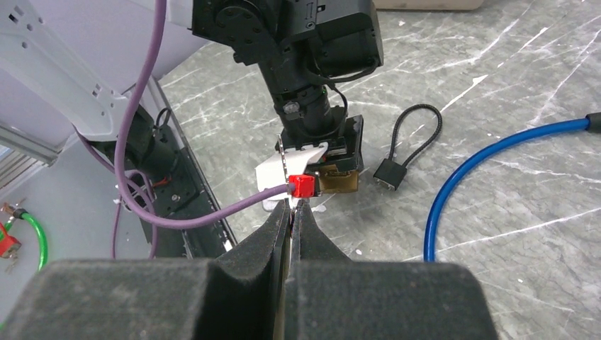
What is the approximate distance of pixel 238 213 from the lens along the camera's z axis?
0.473 metres

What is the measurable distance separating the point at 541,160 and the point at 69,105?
0.563m

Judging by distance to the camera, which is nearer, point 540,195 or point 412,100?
point 540,195

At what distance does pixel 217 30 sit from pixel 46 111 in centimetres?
64.3

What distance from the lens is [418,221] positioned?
1.244 ft

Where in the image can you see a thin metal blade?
(282, 159)

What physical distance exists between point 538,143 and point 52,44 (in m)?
0.563

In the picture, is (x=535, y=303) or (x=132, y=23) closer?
(x=535, y=303)

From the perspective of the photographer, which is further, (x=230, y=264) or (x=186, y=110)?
(x=186, y=110)

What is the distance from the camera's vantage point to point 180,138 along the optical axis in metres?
0.585

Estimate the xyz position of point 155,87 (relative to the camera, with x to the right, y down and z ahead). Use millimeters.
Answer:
(-342, -184, 695)

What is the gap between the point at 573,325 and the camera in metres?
0.290

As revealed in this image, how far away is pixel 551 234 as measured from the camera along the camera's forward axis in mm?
327

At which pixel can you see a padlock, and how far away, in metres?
(389, 173), 0.400 metres

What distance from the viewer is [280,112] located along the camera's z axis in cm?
32.1

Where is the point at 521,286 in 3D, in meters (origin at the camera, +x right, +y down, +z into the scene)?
(0.224, 0.122, 0.316)

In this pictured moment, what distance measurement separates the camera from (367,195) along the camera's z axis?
0.416 meters

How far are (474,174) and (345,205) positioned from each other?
0.546ft

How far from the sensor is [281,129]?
0.518 metres
